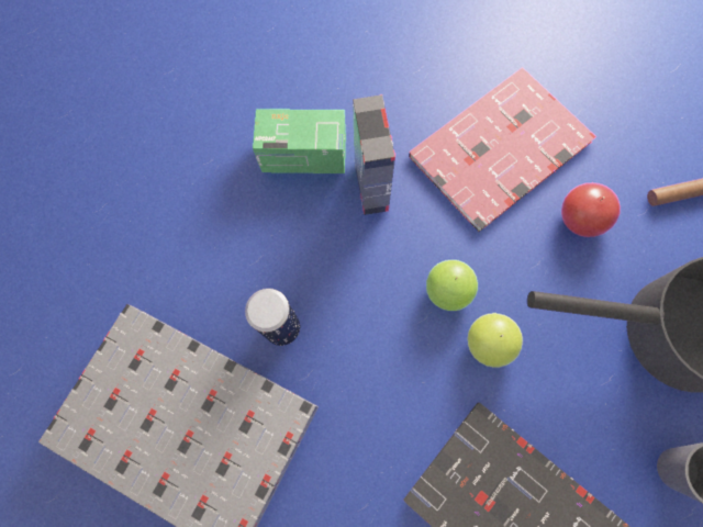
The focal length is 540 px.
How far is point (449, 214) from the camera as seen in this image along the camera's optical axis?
2.680ft

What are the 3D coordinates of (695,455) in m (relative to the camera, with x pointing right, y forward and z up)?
(0.445, 0.699, -0.248)

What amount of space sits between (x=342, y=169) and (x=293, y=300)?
21.5 cm

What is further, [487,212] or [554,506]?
[487,212]

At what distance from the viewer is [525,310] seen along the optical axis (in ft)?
2.538

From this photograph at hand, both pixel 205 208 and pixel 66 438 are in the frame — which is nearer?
pixel 66 438

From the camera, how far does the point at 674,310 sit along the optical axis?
30.13 inches

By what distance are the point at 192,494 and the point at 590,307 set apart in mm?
542

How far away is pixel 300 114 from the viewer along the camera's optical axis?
2.564 feet

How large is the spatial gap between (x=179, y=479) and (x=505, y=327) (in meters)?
0.458

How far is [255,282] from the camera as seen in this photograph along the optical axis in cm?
79.3

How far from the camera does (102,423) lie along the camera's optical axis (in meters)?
0.689

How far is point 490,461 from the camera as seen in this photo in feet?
2.303

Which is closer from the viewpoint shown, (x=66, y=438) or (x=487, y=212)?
(x=66, y=438)

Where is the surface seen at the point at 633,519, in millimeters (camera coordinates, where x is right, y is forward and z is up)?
(363, 694, -330)

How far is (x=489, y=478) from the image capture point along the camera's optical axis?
69.6cm

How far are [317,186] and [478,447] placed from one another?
0.443 meters

